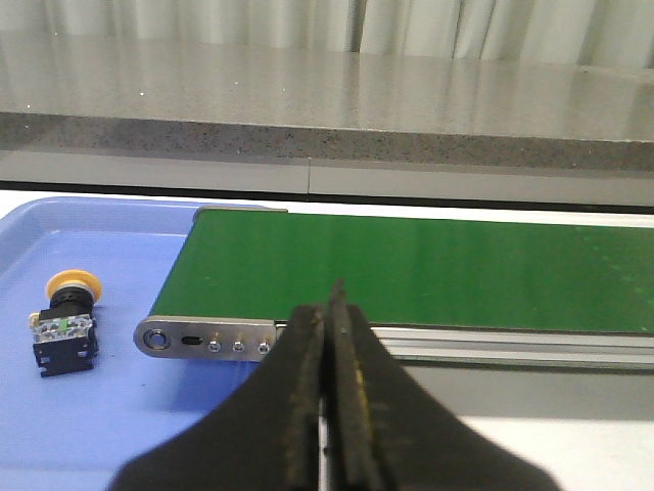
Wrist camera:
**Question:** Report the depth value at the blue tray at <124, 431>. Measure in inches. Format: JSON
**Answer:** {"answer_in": 12.0}

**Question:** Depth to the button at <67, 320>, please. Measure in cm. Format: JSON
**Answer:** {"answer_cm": 34.7}

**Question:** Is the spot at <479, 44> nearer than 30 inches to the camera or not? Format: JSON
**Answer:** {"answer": false}

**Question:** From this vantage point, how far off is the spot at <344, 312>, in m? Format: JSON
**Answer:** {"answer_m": 0.112}

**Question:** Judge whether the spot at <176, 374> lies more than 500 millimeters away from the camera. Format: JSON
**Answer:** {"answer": false}

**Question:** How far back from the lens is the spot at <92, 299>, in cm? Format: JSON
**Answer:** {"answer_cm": 38.6}

